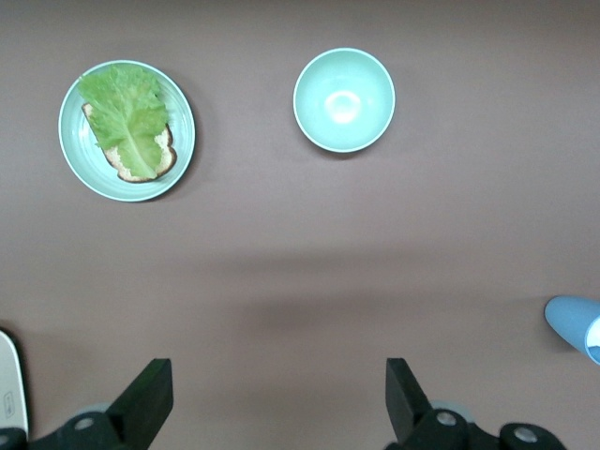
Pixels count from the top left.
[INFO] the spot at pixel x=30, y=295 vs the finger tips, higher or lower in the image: higher
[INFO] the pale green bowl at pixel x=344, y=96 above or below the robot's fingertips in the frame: above
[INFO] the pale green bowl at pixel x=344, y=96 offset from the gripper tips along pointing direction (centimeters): 37.7
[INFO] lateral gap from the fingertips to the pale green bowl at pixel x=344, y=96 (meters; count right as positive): 0.069
